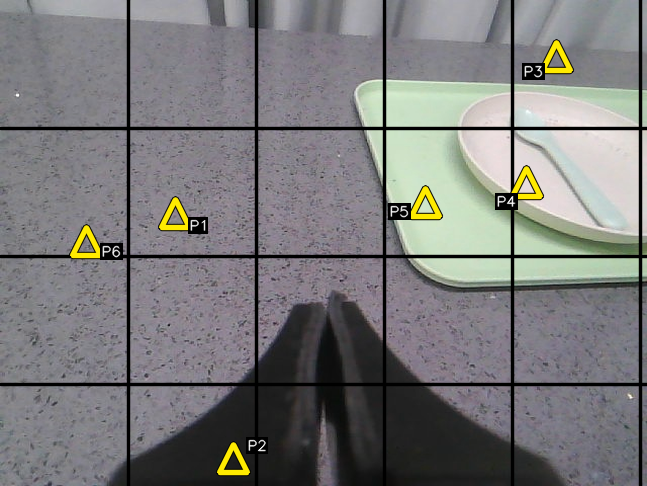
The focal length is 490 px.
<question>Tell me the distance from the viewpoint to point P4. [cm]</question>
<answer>approximately 41.8 cm</answer>
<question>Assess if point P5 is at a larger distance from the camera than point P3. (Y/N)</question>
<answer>N</answer>
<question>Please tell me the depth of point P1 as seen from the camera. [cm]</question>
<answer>approximately 35.3 cm</answer>
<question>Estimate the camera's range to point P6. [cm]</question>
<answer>approximately 32.5 cm</answer>
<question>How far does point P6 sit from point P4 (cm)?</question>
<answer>approximately 34.0 cm</answer>
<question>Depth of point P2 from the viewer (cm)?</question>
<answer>approximately 6.1 cm</answer>
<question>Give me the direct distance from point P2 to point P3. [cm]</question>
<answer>approximately 69.6 cm</answer>
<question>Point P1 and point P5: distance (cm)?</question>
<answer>approximately 18.9 cm</answer>
